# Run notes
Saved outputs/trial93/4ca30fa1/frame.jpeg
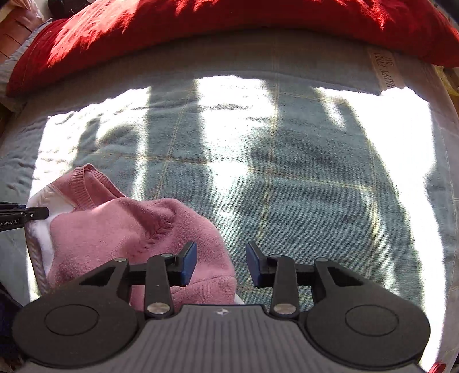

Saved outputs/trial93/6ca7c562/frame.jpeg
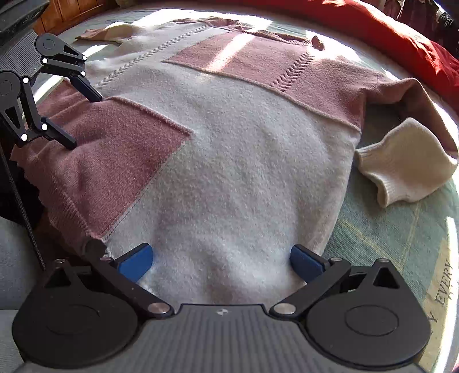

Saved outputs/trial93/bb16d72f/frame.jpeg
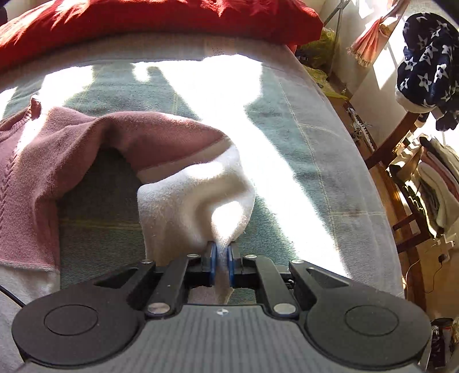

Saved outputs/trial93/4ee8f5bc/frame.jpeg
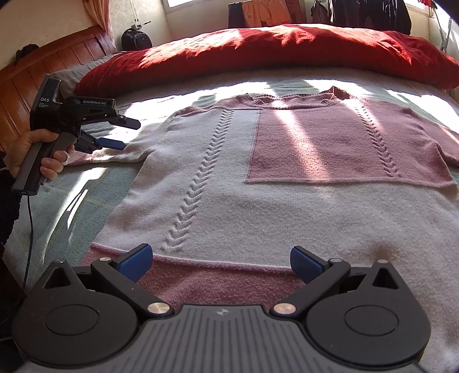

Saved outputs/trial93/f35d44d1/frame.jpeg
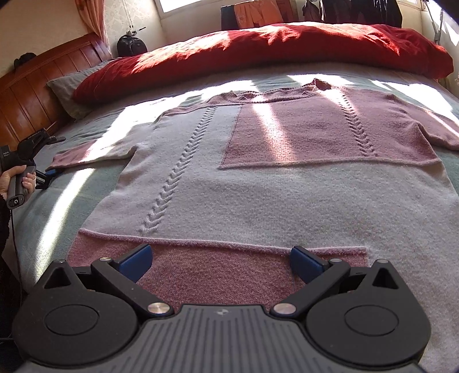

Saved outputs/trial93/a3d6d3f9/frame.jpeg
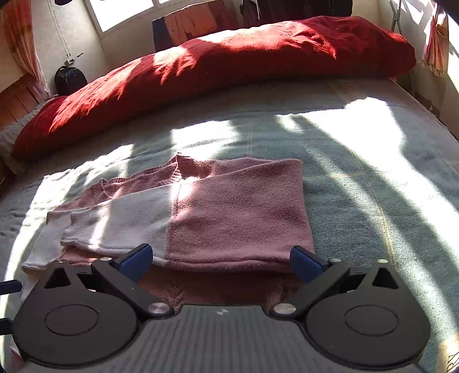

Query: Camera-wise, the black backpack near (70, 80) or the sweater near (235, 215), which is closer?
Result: The sweater
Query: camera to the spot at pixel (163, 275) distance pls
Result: About 204 millimetres
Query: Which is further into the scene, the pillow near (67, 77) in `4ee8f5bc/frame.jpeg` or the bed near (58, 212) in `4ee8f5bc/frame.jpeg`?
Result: The pillow
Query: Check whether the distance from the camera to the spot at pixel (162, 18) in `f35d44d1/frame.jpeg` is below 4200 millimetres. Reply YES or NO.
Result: YES
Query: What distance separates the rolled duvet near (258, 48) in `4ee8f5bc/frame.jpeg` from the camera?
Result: About 560 millimetres
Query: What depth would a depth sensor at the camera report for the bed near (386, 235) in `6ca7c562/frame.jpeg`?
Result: About 142 millimetres
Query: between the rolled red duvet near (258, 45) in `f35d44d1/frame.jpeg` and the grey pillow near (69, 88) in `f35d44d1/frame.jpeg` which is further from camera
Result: The grey pillow
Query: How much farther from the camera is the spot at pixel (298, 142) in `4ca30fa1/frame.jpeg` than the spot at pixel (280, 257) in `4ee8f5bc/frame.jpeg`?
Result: 123 millimetres
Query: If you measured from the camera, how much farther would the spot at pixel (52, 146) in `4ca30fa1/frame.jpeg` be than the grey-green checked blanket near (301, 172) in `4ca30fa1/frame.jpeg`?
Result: About 169 millimetres
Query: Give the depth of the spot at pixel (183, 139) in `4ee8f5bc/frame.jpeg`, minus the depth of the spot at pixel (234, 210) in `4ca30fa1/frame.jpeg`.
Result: 51 millimetres
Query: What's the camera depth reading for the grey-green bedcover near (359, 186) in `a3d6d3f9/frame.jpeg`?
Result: About 226 millimetres
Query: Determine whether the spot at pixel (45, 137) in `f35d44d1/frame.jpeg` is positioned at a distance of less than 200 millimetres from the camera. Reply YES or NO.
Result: NO
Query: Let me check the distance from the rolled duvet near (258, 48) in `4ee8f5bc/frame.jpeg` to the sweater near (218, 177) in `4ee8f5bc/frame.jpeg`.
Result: About 565 millimetres
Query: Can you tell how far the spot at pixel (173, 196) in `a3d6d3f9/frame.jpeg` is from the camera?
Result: About 266 millimetres
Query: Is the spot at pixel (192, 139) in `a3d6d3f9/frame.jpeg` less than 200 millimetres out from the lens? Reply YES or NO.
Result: NO
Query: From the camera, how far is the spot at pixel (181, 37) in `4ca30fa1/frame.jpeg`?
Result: About 401 millimetres
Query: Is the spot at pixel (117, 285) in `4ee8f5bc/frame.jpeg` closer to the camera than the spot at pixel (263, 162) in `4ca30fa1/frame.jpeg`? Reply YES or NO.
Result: YES
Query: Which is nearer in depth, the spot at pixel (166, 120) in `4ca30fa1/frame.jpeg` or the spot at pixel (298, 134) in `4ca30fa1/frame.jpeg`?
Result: The spot at pixel (298, 134) in `4ca30fa1/frame.jpeg`
